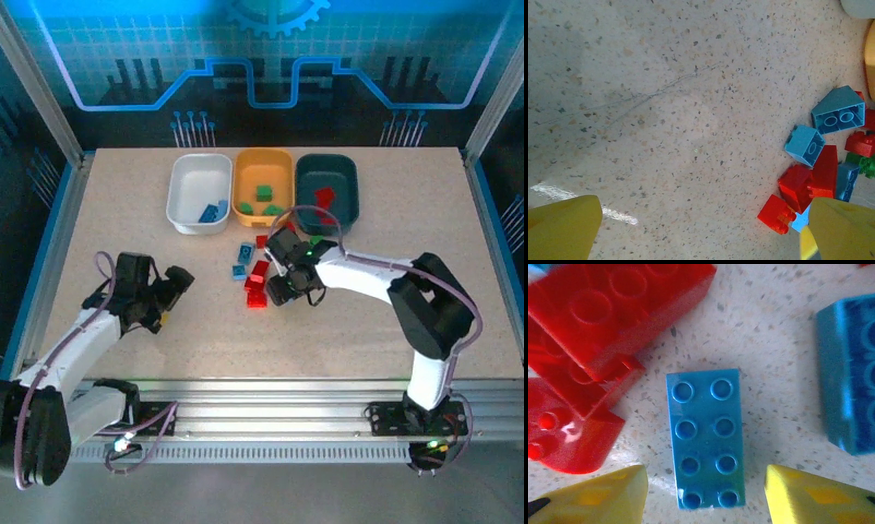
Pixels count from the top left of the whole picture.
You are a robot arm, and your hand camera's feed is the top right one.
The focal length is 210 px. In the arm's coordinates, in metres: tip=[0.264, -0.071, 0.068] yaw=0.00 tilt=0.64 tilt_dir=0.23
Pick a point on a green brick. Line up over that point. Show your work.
Green brick: pixel (866, 162)
Going straight down, the gripper lands at: (652, 158)
Offset right in the picture ~ 0.335 m
Offset up in the picture ~ -0.096 m
Picture right, in the arm's axes = (cos(yaw), sin(yaw)) = (cos(0.00), sin(0.00)) = (1.000, 0.000)
Picture up, in the arm's axes = (-sin(yaw), cos(yaw)) = (0.000, 1.000)
Move = offset right * picture right + offset up * picture up = 0.335 * (1.000, 0.000) + (-0.096) * (0.000, 1.000) = (0.335, -0.096) m
New position = tip + move = (0.264, -0.071) + (0.335, -0.096) = (0.599, -0.167) m
Distance to move = sqrt(0.335**2 + (-0.096)**2) = 0.348 m
Already lined up (within 0.02 m)? 0.348 >= 0.02, so no
